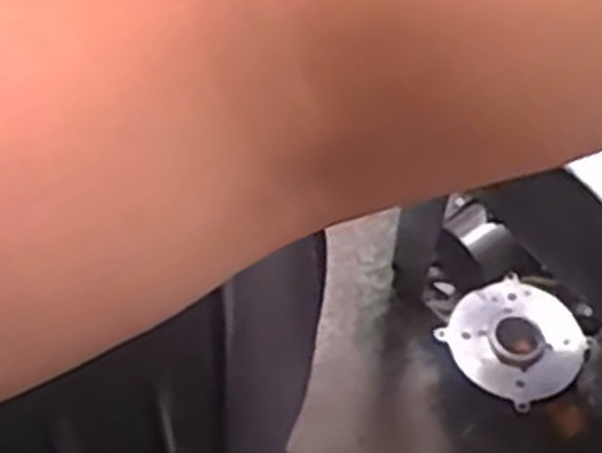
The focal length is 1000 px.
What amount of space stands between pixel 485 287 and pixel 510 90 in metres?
0.721

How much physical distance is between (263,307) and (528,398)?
0.436m

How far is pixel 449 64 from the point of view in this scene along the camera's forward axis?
229 millimetres

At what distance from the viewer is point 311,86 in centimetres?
23.0

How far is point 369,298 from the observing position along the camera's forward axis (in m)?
0.971

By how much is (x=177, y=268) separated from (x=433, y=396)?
725 millimetres

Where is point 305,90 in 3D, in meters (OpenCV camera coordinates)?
(0.001, -0.031, 0.230)

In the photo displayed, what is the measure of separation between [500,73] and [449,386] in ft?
2.441

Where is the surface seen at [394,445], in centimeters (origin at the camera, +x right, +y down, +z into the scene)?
(8.8, 20.5, 93.9)

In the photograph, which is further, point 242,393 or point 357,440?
point 357,440

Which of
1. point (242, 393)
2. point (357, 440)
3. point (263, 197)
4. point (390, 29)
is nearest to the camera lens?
point (390, 29)

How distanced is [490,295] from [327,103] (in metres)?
0.728

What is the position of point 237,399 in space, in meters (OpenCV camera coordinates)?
(-0.033, 0.090, 0.523)

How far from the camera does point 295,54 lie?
8.81 inches

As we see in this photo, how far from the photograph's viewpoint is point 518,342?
2.969 feet

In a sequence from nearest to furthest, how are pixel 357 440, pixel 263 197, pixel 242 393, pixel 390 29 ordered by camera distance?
pixel 390 29
pixel 263 197
pixel 242 393
pixel 357 440

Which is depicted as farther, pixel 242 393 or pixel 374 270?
pixel 374 270

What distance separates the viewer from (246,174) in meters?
0.244

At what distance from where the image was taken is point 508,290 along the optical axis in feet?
3.076

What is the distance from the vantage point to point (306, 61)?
22.5 cm

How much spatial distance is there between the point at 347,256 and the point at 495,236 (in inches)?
5.74

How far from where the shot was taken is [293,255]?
0.507 metres

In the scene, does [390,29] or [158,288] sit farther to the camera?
[158,288]
